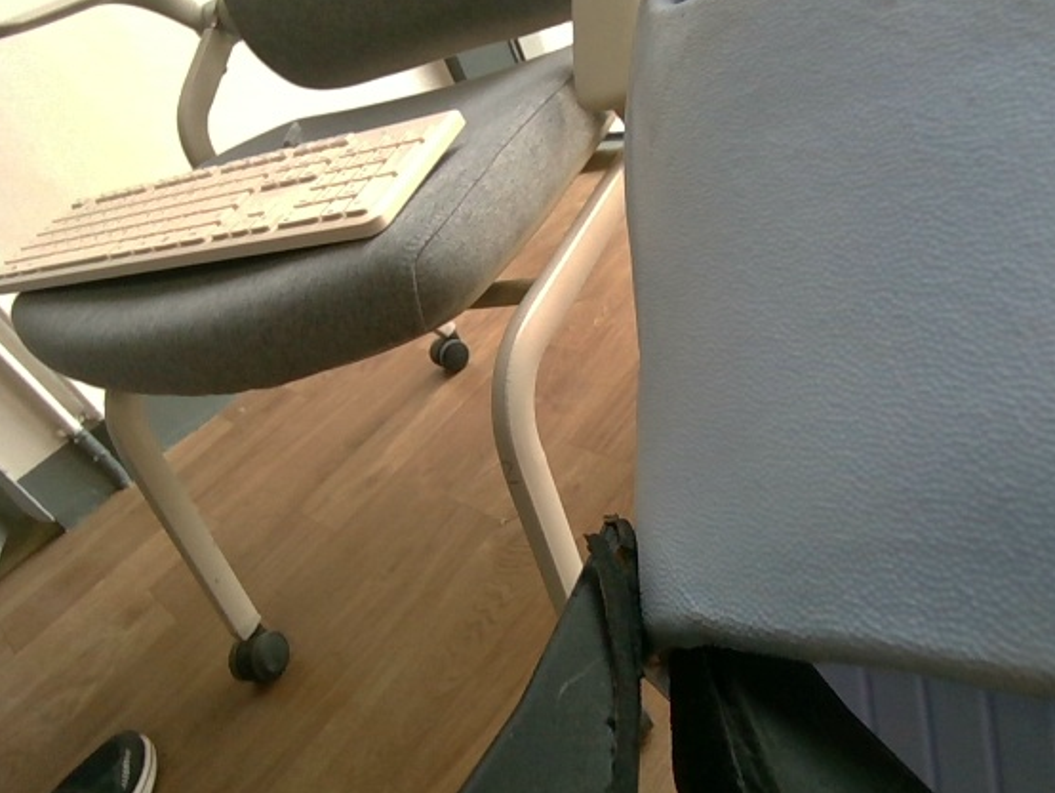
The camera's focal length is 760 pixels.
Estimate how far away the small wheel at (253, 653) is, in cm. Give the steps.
True size ≈ 6.3 cm
Opposite edges: (230, 649), (288, 659)
Apparent size = √((288 − 230)² + (659 − 649)²) = 59 px
Depth = focal length × true size / apparent size = 760 × 6.3 / 59 = 81.2 cm
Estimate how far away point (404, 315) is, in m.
0.447
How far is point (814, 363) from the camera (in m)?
0.068
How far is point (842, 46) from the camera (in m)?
0.071
